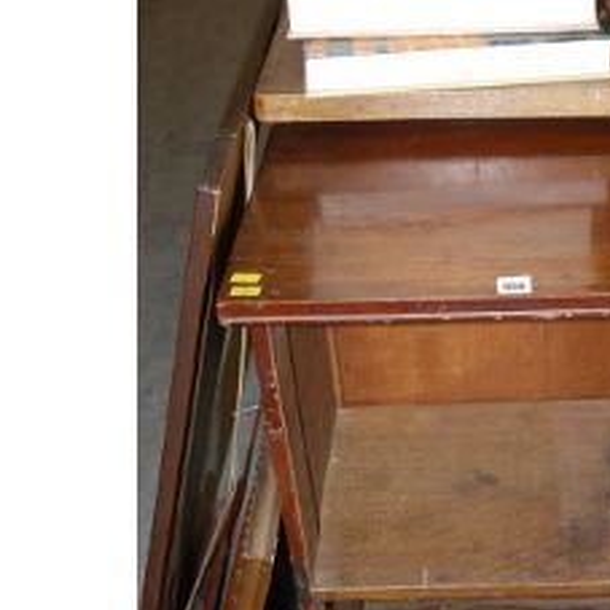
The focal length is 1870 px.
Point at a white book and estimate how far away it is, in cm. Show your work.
Location: (442, 6)
Edges: (291, 9), (595, 4)
Span in the image = √((595 − 291)² + (9 − 4)²) = 304 px
Physical span ≈ 28.0 cm
Depth = focal length × physical span ÷ span in the image = 1870 × 28.0 ÷ 304 = 172.2 cm
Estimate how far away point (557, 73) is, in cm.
178.2
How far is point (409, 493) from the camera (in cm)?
194.8
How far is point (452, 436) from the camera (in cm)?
205.0
